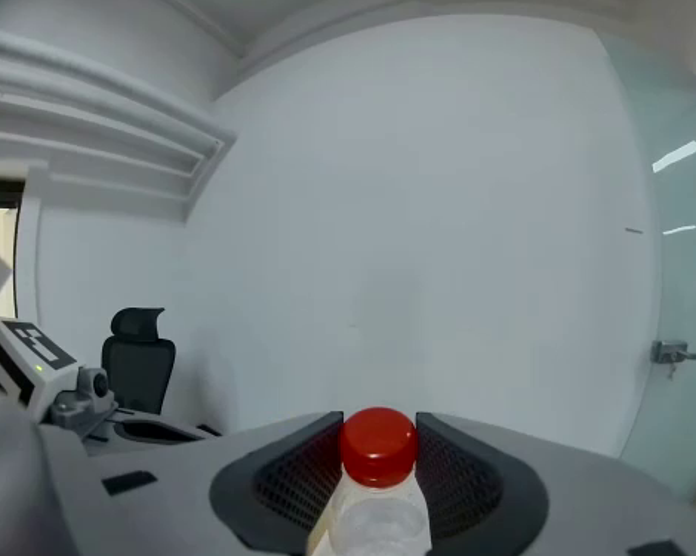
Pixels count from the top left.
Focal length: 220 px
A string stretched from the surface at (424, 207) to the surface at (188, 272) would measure 1.448m.
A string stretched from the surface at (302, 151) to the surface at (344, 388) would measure 1.047m.
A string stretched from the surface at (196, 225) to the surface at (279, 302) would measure 0.848m.
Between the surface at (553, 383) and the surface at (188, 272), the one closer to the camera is the surface at (553, 383).
